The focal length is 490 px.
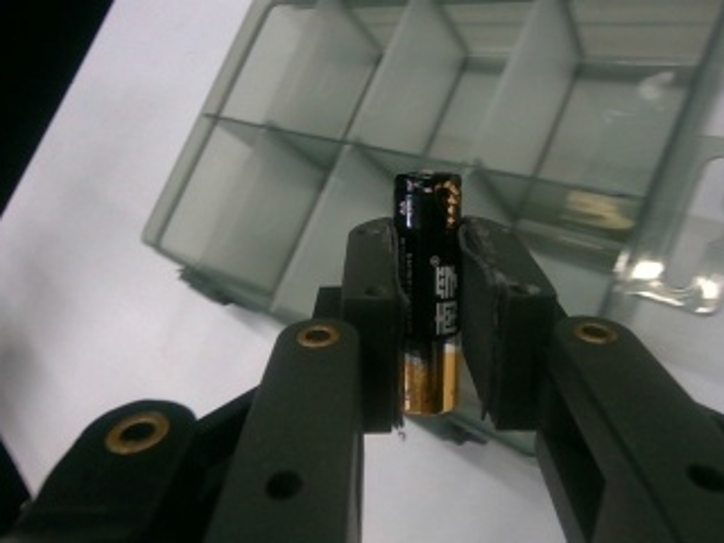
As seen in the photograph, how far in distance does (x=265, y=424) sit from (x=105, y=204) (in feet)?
1.133

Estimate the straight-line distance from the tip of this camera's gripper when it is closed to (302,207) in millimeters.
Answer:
125

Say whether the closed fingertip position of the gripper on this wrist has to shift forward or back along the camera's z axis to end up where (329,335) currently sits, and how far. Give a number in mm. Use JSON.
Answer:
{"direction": "back", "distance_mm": 39}

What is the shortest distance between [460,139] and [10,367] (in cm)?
35.5

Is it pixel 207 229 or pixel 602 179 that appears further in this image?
pixel 207 229

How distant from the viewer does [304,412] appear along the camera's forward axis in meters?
0.057

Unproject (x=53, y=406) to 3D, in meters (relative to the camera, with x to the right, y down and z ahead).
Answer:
(-0.189, 0.083, 0.313)

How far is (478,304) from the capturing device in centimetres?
8.0

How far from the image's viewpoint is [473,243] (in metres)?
0.086

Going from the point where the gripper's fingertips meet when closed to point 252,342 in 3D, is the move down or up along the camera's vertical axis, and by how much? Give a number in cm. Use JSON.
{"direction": "down", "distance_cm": 2.6}

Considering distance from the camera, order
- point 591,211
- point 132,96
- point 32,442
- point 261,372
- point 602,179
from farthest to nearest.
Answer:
1. point 132,96
2. point 32,442
3. point 261,372
4. point 602,179
5. point 591,211

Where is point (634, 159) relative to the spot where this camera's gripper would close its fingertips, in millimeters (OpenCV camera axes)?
(72, -42, 41)

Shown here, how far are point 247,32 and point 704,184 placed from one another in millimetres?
203

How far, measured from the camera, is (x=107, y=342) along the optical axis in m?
0.299

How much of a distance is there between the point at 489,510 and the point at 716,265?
0.310 feet

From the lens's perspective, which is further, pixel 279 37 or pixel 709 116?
pixel 279 37

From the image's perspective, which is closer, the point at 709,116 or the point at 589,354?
the point at 589,354

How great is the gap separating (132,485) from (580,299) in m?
0.136

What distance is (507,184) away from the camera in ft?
0.448

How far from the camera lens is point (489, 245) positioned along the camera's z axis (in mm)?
85

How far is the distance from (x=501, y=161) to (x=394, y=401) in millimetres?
100

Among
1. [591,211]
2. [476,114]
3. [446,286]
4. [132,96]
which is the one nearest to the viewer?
[446,286]

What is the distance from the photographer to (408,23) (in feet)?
0.562

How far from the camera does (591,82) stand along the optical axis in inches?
6.60

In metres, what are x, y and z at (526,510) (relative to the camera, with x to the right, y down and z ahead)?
(0.048, 0.070, 0.141)

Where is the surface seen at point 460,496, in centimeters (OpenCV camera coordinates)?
(3.1, 7.1, 15.4)

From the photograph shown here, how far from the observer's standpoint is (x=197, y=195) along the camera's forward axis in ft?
0.746
